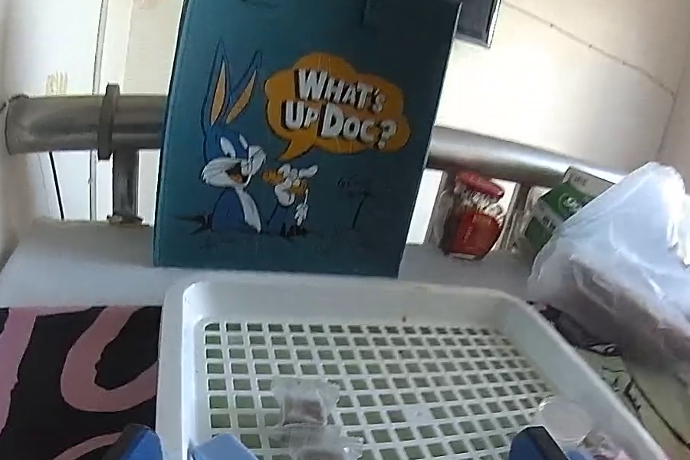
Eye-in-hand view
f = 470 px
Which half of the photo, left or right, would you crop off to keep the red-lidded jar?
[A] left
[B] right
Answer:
[A]
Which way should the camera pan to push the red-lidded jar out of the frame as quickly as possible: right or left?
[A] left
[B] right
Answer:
[A]
